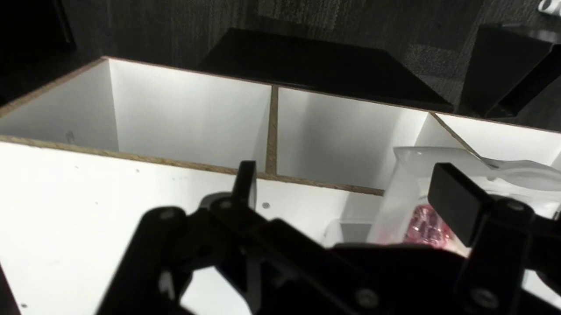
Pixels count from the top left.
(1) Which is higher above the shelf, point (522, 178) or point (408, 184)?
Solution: point (522, 178)
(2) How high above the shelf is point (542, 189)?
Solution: 10.1 cm
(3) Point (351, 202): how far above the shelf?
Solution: 0.0 cm
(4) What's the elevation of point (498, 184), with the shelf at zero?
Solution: 9.9 cm
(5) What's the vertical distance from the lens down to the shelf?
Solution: 27.0 cm
